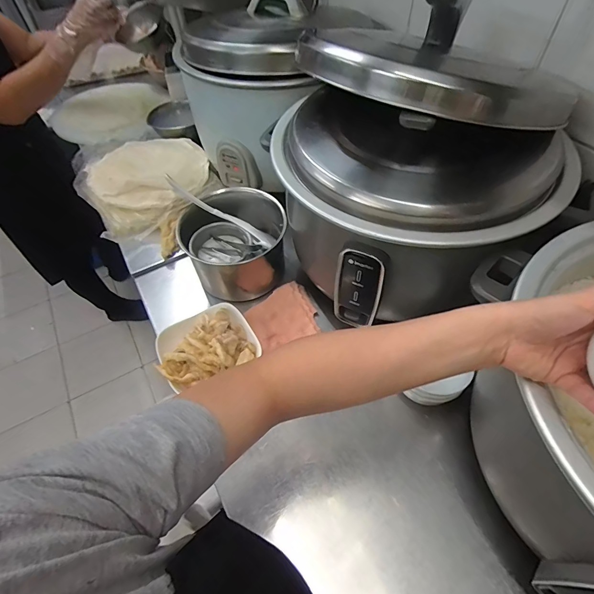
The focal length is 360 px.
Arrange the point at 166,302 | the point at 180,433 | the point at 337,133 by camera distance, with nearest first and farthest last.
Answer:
the point at 180,433 < the point at 337,133 < the point at 166,302

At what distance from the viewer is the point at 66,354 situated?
1592mm

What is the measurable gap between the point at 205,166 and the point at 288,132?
1.350 ft

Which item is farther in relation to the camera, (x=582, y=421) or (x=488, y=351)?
(x=582, y=421)

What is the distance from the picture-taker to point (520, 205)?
1.458 ft

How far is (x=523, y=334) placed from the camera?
0.933 feet

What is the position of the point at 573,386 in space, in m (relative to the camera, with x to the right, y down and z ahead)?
(0.219, 0.071, 0.286)

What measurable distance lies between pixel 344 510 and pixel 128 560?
1.231 ft

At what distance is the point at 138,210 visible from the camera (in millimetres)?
794

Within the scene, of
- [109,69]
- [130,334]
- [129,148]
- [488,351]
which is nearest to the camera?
[488,351]

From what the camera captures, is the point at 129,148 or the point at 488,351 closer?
the point at 488,351

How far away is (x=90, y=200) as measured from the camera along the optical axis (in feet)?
2.667

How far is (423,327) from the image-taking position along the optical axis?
309mm

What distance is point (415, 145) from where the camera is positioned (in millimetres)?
503

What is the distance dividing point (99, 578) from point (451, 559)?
1.463ft

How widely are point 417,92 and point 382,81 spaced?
47 millimetres

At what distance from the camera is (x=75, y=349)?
1602 mm

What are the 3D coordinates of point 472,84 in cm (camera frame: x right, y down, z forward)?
(21.9, -26.5, 45.2)

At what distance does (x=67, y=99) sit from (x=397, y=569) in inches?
57.80

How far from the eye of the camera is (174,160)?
838 millimetres

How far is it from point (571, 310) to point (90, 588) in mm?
336

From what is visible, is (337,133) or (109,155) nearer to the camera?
(337,133)

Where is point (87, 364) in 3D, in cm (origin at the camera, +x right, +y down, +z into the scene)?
(-95.4, 30.8, 164.4)
